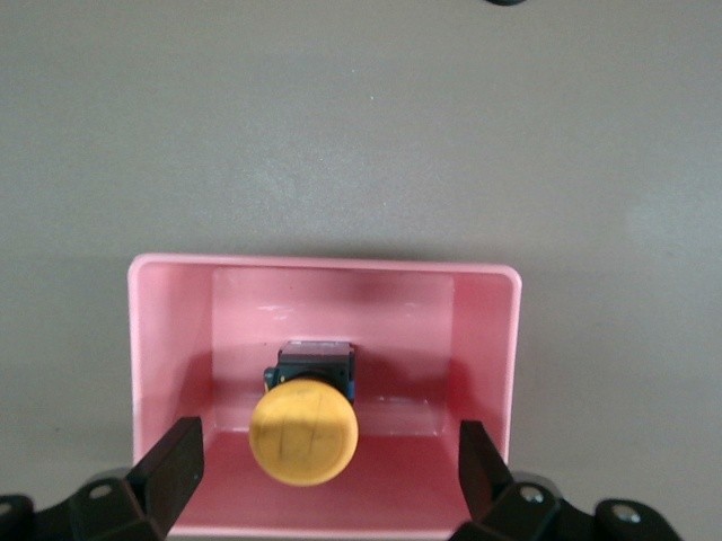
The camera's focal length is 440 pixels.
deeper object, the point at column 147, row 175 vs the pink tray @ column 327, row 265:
the point at column 147, row 175
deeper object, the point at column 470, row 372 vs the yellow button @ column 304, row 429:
the point at column 470, row 372
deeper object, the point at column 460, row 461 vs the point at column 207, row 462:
the point at column 207, row 462
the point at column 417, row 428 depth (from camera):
0.240 m
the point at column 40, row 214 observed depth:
0.221 m
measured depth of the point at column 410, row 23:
0.219 m
